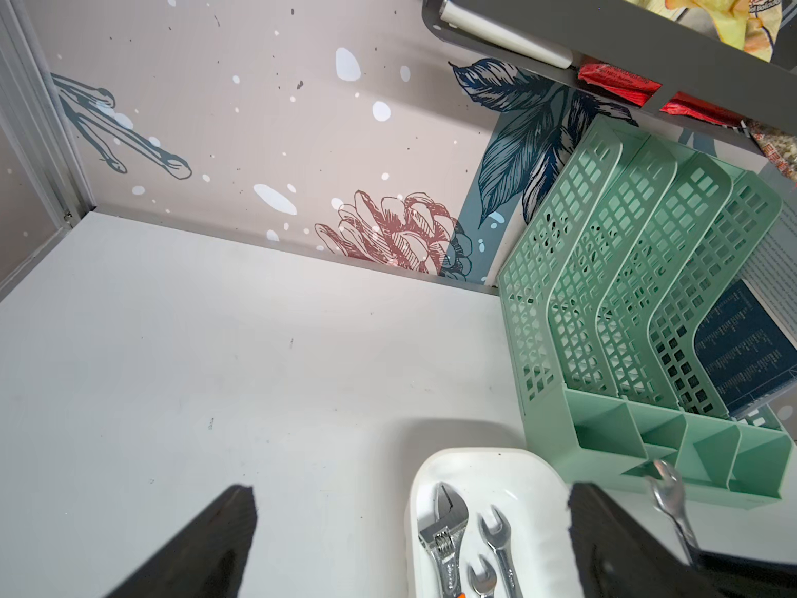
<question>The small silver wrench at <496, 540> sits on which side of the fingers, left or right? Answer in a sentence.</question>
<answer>The lateral correction needed for the small silver wrench at <496, 540> is to the right.</answer>
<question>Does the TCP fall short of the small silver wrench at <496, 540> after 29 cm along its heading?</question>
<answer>No.</answer>
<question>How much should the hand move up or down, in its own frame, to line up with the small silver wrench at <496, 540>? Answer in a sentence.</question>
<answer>In the gripper frame, the vertical correction needed to align with the small silver wrench at <496, 540> is 27.3 cm down.</answer>
